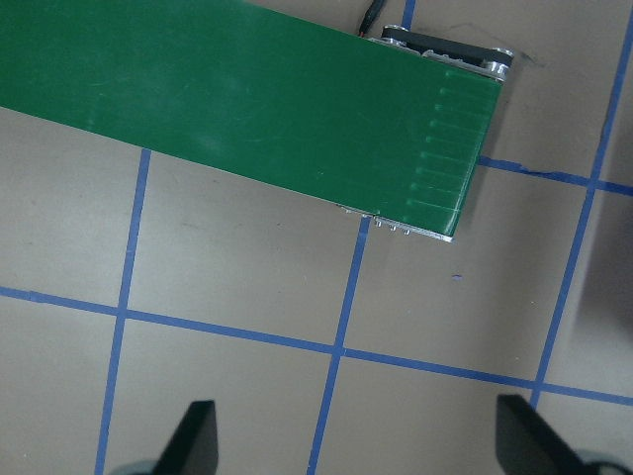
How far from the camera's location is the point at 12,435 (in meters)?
0.520

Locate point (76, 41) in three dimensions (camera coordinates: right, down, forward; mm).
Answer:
(-215, -170, 398)

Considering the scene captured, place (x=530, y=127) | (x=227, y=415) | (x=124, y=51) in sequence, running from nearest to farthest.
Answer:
(x=124, y=51) → (x=530, y=127) → (x=227, y=415)

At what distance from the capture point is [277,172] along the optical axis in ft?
1.369

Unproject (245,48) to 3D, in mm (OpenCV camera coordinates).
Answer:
(-68, -165, 405)

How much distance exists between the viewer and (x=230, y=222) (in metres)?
0.494

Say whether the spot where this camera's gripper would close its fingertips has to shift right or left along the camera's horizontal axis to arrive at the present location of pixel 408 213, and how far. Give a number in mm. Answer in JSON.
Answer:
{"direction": "right", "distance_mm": 70}

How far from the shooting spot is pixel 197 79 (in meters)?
0.407

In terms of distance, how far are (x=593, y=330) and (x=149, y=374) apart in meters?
0.508

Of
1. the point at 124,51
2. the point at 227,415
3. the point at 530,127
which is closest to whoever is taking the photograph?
the point at 124,51

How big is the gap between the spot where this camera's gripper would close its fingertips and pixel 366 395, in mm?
388

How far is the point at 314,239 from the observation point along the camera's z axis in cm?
49.9

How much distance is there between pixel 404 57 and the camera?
410 millimetres

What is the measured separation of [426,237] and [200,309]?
0.860ft

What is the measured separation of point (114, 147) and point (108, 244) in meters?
0.104

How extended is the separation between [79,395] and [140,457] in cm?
10.1

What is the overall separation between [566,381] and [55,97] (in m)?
0.609

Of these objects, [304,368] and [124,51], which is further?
[304,368]

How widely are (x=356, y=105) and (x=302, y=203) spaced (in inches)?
4.99

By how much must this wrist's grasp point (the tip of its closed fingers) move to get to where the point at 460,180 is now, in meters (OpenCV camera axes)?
(0.117, -0.110, 0.265)

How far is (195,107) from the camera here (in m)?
0.409

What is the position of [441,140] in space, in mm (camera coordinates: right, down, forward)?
(109, -87, 419)

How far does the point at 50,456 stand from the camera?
52.5 cm

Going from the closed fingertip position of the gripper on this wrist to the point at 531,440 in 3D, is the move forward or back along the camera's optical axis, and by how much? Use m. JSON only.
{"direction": "back", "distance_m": 0.040}

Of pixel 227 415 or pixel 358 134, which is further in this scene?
pixel 227 415

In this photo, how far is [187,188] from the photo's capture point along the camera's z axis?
0.488 metres

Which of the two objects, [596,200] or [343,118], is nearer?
[343,118]
